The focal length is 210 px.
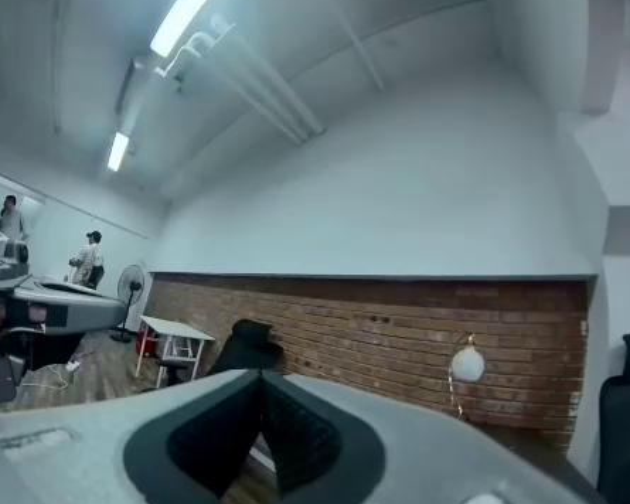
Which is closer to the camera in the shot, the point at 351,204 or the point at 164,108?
the point at 351,204

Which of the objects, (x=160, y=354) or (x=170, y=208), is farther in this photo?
(x=170, y=208)

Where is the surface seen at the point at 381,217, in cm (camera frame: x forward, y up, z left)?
(132.3, 21.1, -40.9)

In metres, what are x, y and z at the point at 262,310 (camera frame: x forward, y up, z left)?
(1.729, -0.503, 0.433)

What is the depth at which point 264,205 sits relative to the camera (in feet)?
6.704

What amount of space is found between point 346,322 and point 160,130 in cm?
319.4

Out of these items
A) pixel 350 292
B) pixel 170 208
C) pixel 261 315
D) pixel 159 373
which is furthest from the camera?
pixel 170 208

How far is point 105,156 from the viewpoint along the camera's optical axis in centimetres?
252.7

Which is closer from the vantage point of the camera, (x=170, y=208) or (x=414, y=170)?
(x=414, y=170)

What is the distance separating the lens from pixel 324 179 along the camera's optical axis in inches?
67.16

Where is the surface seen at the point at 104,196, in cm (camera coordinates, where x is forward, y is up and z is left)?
(284.4, 119.7, 404.1)

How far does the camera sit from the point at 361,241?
4.390 feet

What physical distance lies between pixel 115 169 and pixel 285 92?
11.154 feet

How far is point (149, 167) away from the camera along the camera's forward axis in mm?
2947

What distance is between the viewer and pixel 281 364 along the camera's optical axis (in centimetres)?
142.9

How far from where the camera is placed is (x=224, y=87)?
1734 mm

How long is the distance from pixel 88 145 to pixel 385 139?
14.779 feet

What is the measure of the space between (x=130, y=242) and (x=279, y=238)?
3744mm

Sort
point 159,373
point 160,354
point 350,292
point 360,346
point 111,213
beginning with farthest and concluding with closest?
point 111,213
point 160,354
point 159,373
point 350,292
point 360,346

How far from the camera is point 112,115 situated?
1.793m

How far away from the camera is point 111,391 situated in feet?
3.896

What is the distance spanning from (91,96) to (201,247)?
260.5cm

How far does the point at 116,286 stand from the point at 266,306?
11.691 feet
